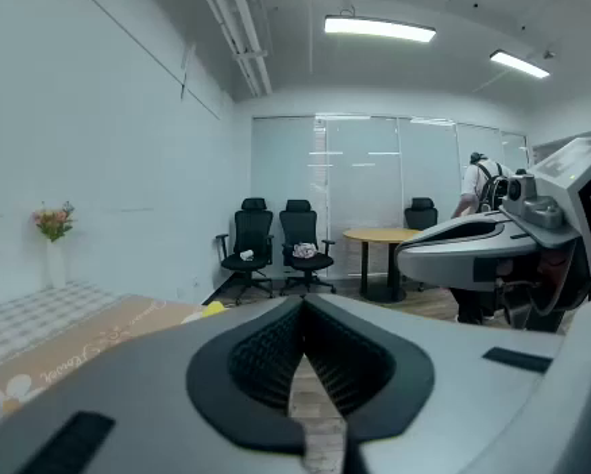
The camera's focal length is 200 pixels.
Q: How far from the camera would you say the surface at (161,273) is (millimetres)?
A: 1432
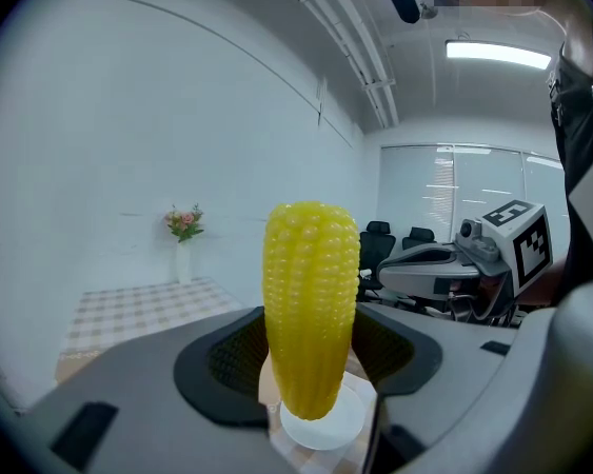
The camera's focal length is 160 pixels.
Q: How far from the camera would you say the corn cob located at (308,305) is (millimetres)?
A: 88
